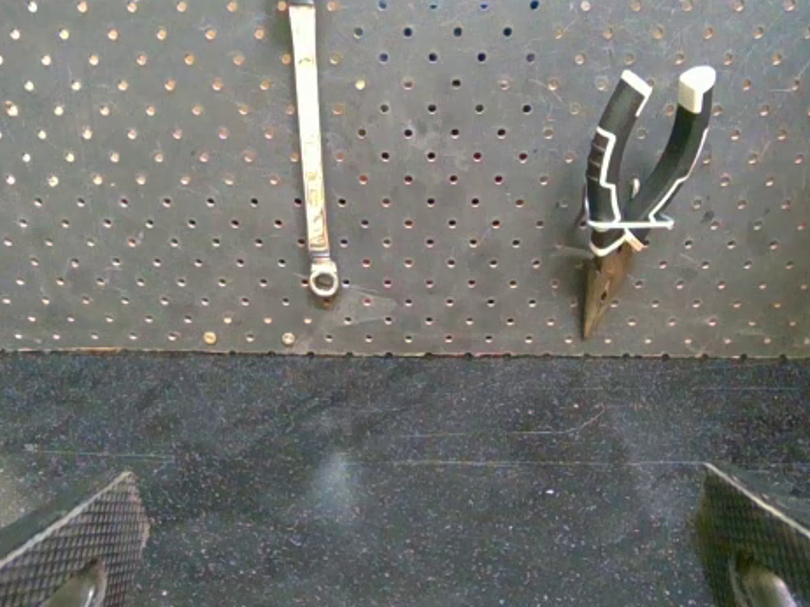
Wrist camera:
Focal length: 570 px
Operator: gripper has to go right for the perforated pegboard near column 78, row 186? (yes/no)
Robot: No
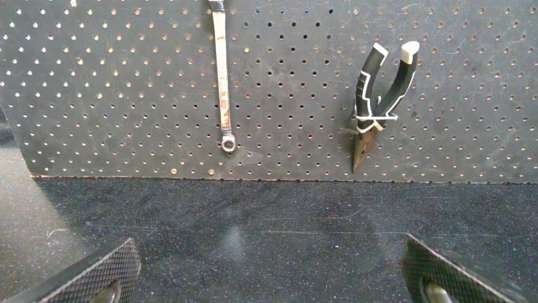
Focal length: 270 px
Operator: gripper has to go right for the pegboard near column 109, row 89? (yes/no)
Robot: No
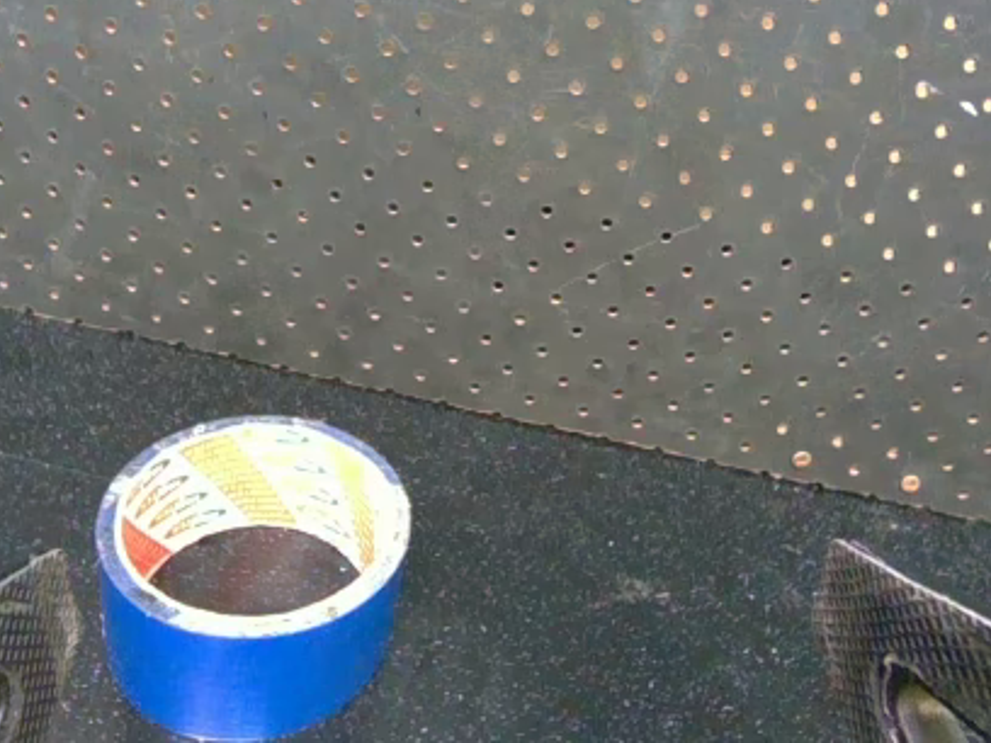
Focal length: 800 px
Operator: gripper has to go right for the tape roll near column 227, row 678? (yes/no)
Robot: No
